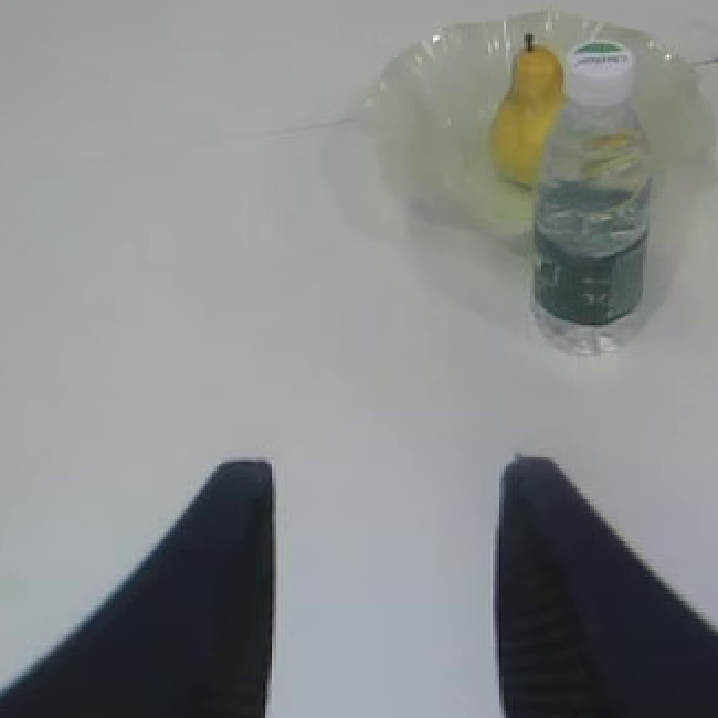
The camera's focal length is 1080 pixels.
[request] Is the bottle near [595, 177] sitting left or right of the fingertips?
(A) left
(B) right
[reply] B
[request] What's the approach-axis offset to the bottle near [595, 177] from the fingertips?
(A) 40.2 cm
(B) 4.8 cm
(C) 19.8 cm
(D) 9.8 cm
[reply] A
